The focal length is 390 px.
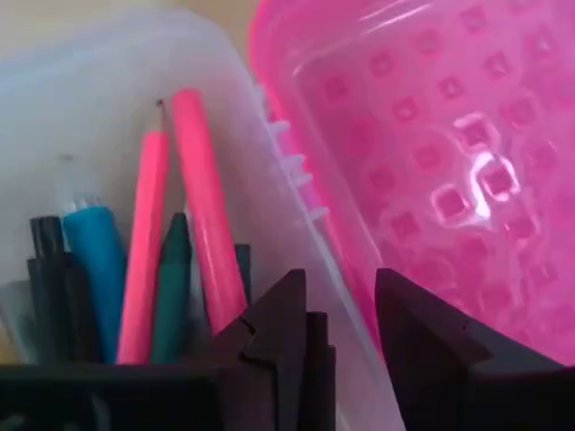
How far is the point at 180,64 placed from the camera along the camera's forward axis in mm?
116

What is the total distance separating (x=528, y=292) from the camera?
4.72 inches

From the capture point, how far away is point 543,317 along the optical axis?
0.389 ft

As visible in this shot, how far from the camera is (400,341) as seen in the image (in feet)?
0.272

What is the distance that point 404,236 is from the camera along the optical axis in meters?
0.118

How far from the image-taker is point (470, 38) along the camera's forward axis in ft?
0.414

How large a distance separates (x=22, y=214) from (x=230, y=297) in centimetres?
6.4

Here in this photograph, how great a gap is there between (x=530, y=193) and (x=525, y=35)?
55 mm

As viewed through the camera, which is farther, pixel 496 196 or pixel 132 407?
pixel 496 196

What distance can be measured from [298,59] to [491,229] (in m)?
0.081

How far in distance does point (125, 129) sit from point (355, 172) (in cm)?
6.7

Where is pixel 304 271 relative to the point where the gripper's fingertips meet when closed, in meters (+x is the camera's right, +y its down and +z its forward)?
(-0.010, -0.003, 0.005)

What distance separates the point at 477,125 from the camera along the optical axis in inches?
4.91

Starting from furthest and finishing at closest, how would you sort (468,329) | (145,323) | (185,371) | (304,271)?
(304,271)
(145,323)
(468,329)
(185,371)

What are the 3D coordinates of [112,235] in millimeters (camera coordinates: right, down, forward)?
(-45, 5, 102)

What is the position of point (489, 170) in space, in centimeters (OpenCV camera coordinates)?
(6.6, -1.5, 12.4)

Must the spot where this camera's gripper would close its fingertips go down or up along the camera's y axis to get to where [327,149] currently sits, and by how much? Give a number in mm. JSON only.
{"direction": "up", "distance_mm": 39}

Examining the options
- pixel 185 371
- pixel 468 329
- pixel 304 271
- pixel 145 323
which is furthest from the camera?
pixel 304 271

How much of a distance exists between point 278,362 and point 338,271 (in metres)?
0.054

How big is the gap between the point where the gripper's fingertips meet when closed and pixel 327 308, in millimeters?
8

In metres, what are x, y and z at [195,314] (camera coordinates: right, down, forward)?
(-0.023, 0.024, 0.097)

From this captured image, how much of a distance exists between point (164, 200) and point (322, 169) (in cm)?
4.6

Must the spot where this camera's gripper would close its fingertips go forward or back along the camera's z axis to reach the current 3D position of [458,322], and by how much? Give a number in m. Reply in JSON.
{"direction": "back", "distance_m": 0.037}

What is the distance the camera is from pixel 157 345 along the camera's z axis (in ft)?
0.306

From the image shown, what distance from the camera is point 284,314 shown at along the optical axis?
0.250 feet

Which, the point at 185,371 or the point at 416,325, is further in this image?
the point at 416,325

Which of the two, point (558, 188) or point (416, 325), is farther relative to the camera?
point (558, 188)
